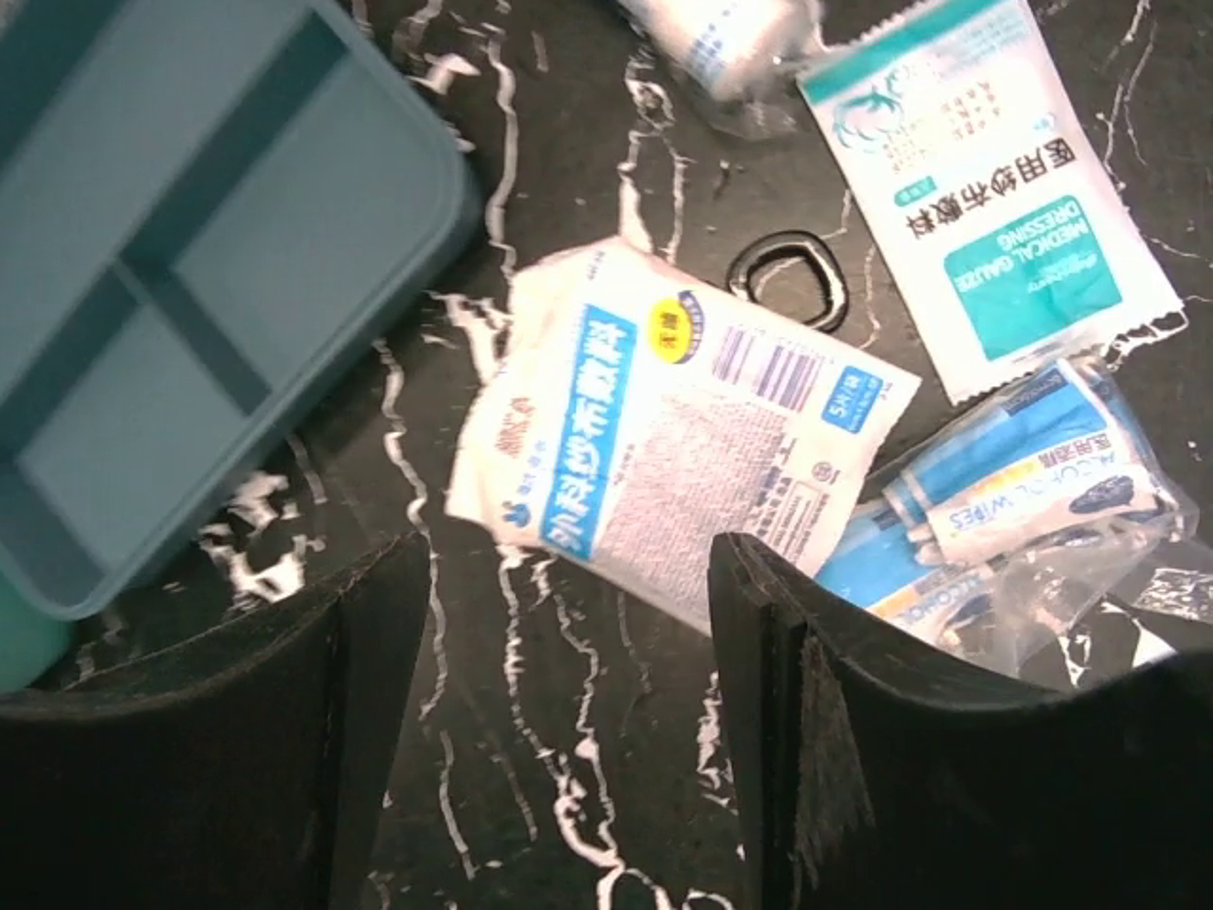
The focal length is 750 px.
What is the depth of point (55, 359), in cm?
25.5
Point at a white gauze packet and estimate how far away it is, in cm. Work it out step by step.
Location: (683, 446)
Opposite edges: (506, 347), (844, 524)
Size in pixels = √((844 − 506)² + (524 − 347)²) = 382 px
True size ≈ 10.6 cm
Depth = focal length × true size / size in pixels = 750 × 10.6 / 382 = 20.8 cm
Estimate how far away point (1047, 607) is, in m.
0.174
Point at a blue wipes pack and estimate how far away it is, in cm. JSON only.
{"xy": [1005, 484], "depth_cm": 18.4}
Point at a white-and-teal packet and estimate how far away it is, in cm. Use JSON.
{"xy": [995, 181], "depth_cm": 19.6}
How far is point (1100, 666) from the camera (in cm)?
20.7
